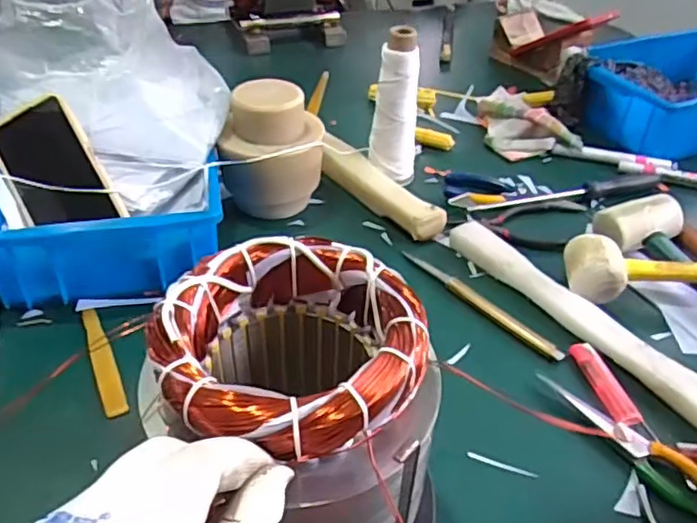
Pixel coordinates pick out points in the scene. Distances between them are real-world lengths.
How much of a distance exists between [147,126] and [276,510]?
44.2cm

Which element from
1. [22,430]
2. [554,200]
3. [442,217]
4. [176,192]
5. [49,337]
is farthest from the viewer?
[554,200]

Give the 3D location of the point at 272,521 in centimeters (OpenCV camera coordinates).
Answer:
(-3.0, 10.2, 24.7)

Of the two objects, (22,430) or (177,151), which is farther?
(177,151)

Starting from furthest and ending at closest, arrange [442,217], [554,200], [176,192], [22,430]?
1. [554,200]
2. [442,217]
3. [176,192]
4. [22,430]

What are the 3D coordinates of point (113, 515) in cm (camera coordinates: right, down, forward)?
(-7.6, 8.2, 20.4)

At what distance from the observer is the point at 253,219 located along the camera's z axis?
0.673 metres

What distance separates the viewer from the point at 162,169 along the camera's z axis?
0.588 meters

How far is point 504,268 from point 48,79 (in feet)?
1.521

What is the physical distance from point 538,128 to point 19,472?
681 millimetres

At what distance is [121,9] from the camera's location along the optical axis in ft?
2.088

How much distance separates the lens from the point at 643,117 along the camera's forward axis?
783mm

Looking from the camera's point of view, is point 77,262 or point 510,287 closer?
point 77,262

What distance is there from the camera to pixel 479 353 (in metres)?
0.530

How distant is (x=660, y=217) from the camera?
62.2 cm

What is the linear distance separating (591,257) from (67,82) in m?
0.508

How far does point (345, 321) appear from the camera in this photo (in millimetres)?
354

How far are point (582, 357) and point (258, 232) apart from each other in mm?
338

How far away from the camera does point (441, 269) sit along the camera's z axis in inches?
24.13

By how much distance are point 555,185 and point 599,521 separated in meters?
0.477

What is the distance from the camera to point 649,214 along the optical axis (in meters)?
0.620

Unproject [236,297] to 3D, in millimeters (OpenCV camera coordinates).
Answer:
(-62, 20, 348)

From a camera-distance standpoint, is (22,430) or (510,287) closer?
(22,430)
